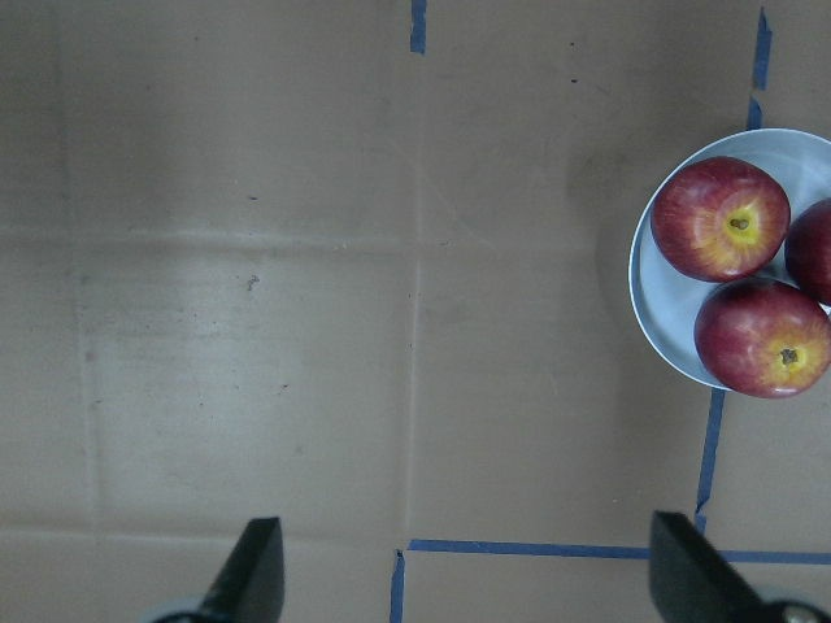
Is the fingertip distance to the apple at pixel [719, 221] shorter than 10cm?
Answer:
Nope
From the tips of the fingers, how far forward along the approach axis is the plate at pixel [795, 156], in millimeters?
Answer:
266mm in the pointing direction.
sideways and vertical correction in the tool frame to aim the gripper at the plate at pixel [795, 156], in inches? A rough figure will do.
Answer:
Move 10in right and 6in up.
